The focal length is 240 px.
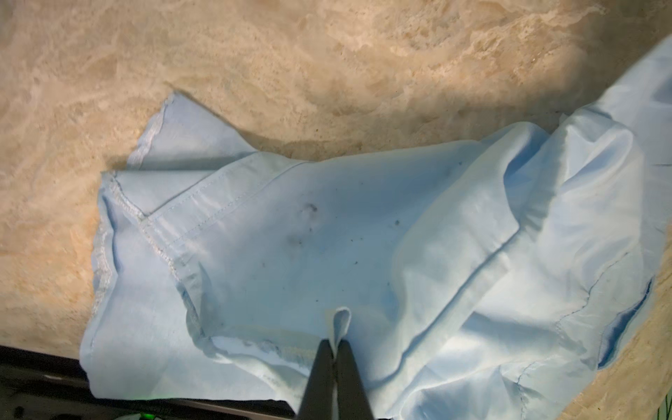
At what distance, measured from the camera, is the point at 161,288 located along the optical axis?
0.651 feet

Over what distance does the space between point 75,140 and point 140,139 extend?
42mm

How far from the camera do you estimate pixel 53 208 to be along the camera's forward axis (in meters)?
0.18

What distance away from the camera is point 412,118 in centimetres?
22.9

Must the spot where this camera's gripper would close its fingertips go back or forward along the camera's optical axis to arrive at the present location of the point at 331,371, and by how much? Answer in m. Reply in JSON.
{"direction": "back", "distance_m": 0.018}

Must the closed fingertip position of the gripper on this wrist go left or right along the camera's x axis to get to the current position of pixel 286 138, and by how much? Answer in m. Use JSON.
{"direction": "left", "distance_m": 0.038}

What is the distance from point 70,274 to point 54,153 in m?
0.09

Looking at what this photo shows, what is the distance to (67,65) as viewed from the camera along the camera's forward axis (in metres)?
0.17

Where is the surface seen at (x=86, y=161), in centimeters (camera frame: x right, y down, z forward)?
(-18.4, -3.9, 17.7)

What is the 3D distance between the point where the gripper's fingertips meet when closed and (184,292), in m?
0.15

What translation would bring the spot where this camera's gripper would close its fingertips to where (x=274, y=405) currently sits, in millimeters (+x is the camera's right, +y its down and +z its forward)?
(-60, 139, 159)

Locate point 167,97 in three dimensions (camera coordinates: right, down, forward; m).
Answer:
(-0.126, -0.085, 0.181)

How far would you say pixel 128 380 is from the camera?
7.79 inches

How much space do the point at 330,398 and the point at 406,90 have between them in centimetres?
23.4

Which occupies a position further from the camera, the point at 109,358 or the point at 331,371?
the point at 109,358

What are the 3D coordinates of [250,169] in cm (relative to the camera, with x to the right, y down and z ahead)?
(-6.7, -3.6, 19.7)

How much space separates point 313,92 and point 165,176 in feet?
0.45

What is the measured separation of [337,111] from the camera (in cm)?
21.3

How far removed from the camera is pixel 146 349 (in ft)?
0.66

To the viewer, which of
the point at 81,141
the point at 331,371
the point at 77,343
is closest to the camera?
the point at 331,371

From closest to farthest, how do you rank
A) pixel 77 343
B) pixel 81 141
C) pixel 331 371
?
pixel 331 371
pixel 81 141
pixel 77 343

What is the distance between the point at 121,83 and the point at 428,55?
10.09 inches

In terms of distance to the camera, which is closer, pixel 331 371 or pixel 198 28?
pixel 331 371

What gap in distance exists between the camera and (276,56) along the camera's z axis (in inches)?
7.62

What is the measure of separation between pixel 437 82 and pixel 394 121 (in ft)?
0.18

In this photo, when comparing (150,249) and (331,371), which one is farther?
(150,249)

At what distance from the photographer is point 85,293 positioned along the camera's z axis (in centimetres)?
19.3
